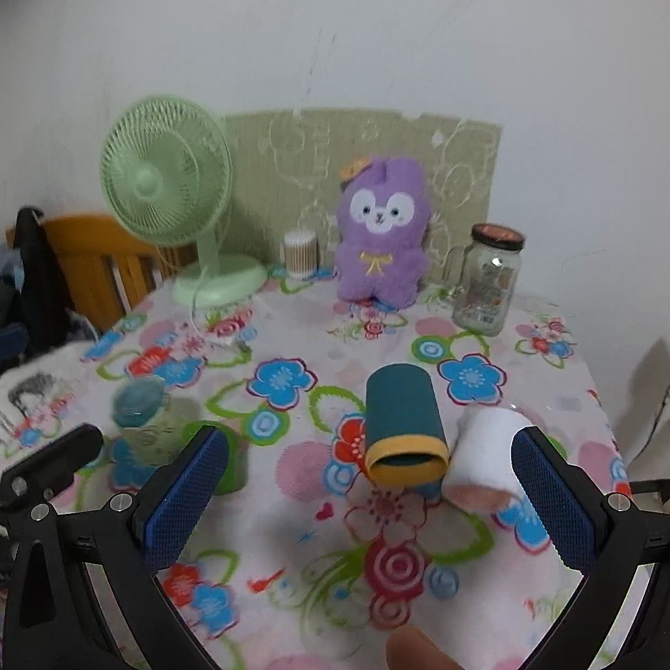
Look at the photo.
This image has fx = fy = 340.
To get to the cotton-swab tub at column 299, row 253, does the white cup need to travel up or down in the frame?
up

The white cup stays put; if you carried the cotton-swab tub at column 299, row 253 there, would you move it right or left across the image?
right

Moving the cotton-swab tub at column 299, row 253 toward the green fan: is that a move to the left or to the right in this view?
left

